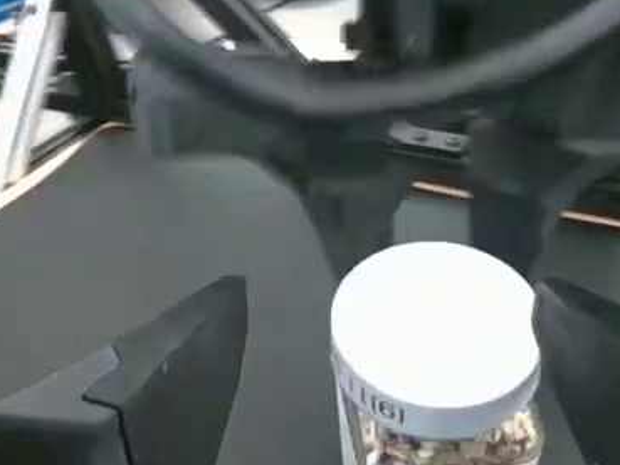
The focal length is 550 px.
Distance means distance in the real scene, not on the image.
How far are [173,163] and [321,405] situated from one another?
218 millimetres

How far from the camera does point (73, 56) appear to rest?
413mm

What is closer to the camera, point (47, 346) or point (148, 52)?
point (148, 52)

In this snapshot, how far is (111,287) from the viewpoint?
0.946 ft

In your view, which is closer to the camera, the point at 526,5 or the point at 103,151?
the point at 526,5

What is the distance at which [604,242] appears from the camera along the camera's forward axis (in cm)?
25.8

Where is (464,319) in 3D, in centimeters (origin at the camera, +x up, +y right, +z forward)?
(-1.7, 3.1, 10.8)

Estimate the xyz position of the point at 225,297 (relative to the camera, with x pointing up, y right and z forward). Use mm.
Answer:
(-11, -14, 96)

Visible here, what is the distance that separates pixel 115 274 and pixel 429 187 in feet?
0.593

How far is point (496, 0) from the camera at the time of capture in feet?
0.387

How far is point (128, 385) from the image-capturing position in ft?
0.213

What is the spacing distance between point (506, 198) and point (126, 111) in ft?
1.122

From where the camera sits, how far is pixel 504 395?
95 millimetres

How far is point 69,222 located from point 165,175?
6.5 cm

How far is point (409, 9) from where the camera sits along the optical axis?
0.129 m

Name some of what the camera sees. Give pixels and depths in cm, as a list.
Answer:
- worktop (56,264): 31.0 cm

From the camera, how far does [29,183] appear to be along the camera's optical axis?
384mm

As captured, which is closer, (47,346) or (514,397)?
(514,397)
